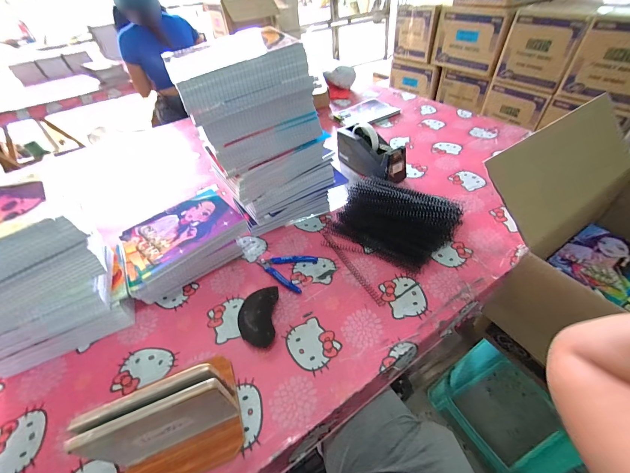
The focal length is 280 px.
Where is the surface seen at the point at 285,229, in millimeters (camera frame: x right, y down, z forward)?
(-67, -15, 644)

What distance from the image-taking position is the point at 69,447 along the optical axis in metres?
0.28

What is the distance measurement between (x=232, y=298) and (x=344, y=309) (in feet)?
0.68

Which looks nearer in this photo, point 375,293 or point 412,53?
point 375,293

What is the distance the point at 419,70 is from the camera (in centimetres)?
189.3

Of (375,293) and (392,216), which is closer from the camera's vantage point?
(375,293)

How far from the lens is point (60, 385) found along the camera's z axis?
43.9cm

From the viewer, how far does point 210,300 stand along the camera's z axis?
1.714ft

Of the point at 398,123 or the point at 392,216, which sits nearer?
the point at 392,216

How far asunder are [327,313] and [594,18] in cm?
161.8

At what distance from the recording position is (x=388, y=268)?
1.763 ft

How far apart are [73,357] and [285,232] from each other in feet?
1.41

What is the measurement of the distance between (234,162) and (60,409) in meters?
0.46

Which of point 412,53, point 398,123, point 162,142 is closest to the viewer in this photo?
point 398,123

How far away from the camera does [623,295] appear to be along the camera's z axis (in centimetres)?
59.5

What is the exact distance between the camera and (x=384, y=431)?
0.43 meters

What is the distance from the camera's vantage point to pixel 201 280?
0.56m

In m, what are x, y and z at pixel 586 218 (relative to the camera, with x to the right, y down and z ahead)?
(0.682, -0.045, 0.706)

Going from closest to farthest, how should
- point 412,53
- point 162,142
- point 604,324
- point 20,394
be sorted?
point 604,324 → point 20,394 → point 412,53 → point 162,142

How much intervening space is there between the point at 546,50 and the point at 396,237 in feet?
4.69

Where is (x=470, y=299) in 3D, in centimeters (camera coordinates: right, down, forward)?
(26.5, 10.7, 47.8)

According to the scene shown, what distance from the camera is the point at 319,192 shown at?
0.66m

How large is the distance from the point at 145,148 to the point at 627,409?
2.53m
